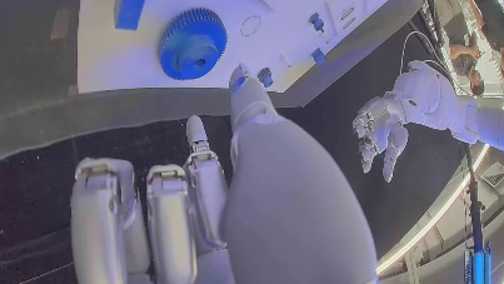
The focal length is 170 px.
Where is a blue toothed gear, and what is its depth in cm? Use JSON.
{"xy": [194, 40], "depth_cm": 11.4}
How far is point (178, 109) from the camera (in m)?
0.22
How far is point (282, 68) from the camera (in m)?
0.28
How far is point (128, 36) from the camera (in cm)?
9.4
